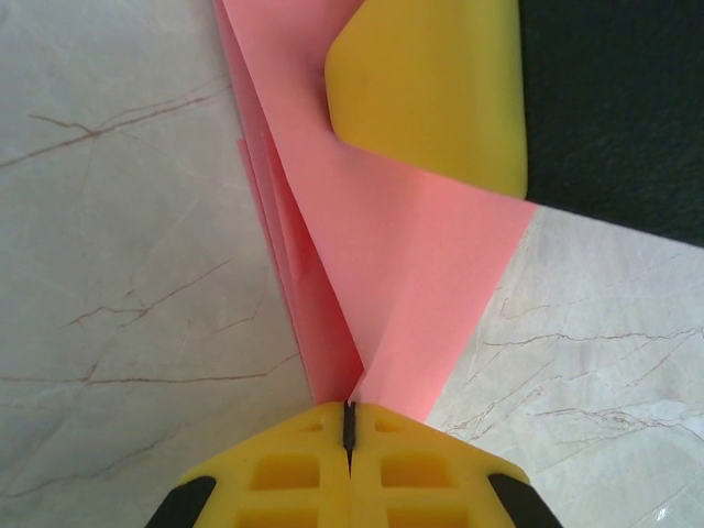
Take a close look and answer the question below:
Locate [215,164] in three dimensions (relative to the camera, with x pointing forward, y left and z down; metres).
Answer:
(0.074, 0.022, -0.017)

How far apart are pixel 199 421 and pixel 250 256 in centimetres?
3.3

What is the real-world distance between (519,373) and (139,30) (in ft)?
0.38

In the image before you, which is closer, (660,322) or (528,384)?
(528,384)

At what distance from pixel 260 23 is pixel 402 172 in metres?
0.04

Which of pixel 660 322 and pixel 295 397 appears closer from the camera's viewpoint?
pixel 295 397

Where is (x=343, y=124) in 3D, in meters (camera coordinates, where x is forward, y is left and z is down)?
(0.075, 0.000, -0.024)

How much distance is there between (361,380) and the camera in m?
0.09

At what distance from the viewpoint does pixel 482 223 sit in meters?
0.10

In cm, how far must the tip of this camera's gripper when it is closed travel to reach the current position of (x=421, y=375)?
2.1

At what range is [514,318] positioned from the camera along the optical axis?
11.3cm

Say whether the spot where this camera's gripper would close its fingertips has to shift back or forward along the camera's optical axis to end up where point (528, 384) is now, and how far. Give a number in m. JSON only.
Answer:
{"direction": "forward", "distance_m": 0.028}

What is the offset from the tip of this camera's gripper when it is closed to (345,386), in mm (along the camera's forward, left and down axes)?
(0, 1, -9)

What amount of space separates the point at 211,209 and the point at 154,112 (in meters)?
0.02

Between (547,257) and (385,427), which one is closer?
(385,427)

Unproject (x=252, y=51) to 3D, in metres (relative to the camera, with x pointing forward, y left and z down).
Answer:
(0.072, 0.016, -0.036)

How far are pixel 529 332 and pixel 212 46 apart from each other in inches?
3.97

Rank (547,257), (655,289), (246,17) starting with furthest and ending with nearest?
(655,289) → (547,257) → (246,17)

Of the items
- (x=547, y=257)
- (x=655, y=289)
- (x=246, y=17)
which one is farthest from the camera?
(x=655, y=289)

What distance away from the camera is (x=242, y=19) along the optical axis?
0.07 m

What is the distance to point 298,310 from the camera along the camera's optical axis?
85 mm

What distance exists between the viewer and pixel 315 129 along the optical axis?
80mm

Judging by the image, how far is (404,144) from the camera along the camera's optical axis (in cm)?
6.1

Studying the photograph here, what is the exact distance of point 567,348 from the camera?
12.5 centimetres

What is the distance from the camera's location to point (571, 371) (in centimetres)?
12.8

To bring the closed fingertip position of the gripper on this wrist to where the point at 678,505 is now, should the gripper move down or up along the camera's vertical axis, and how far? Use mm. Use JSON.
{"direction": "down", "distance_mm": 63}
